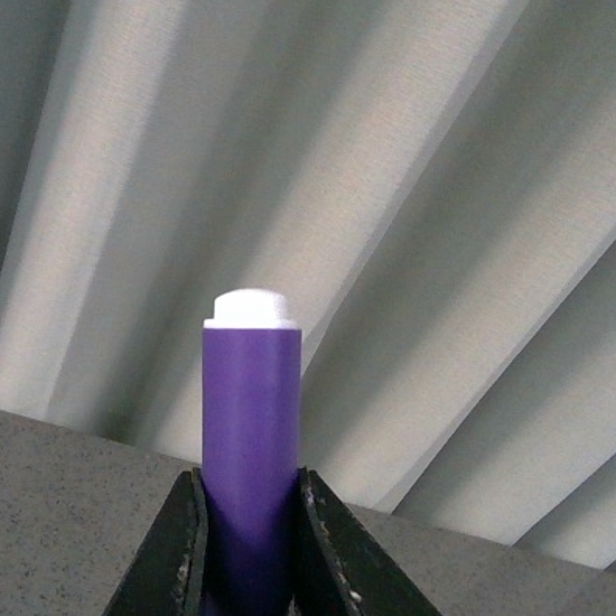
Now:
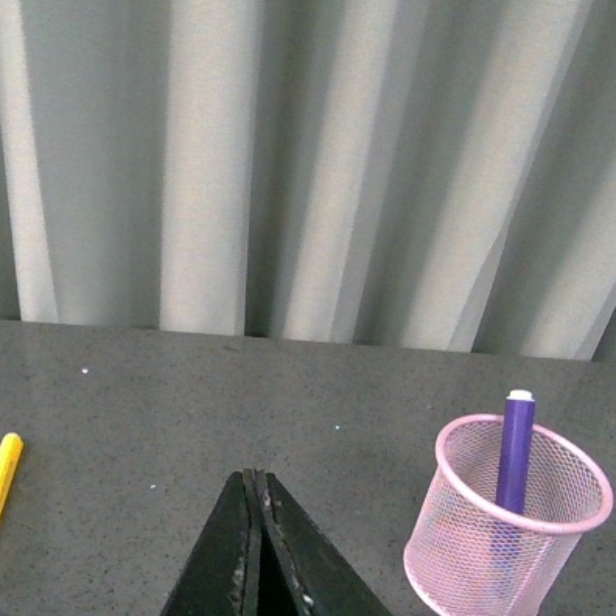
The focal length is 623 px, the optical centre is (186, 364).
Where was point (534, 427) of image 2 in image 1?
out of view
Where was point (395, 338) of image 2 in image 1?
[150, 436]
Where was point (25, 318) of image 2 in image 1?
out of view
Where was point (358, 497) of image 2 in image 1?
out of view
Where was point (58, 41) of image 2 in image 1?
out of view
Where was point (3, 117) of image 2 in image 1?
out of view
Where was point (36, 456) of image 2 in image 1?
out of view
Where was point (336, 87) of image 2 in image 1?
[108, 6]
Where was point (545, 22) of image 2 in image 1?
[453, 10]
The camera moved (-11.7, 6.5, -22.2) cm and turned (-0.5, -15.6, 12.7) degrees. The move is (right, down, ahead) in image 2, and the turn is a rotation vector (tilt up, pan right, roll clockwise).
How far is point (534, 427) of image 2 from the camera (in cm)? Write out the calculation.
Match in image 1: out of view, so can't triangulate
Depth by eye: about 35.8 cm
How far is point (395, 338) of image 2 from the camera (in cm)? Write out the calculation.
Match in image 1: (150, 436)
Lens distortion: small
Without the rotation = (150, 436) rotated by (0.5, 15.6, -12.7) degrees = (337, 419)
Parallax in y = 419 - 338 = 81 px
Pixels from centre = 419 - 364 = 55 px
Depth = (focal length * move down - pixels from centre * move ahead) / parallax = (623 * 6.5 - 55 * (-22.2)) / 81 = (4049.5 - (-1221)) / 81 = 5270.5 / 81 = 65.1 cm
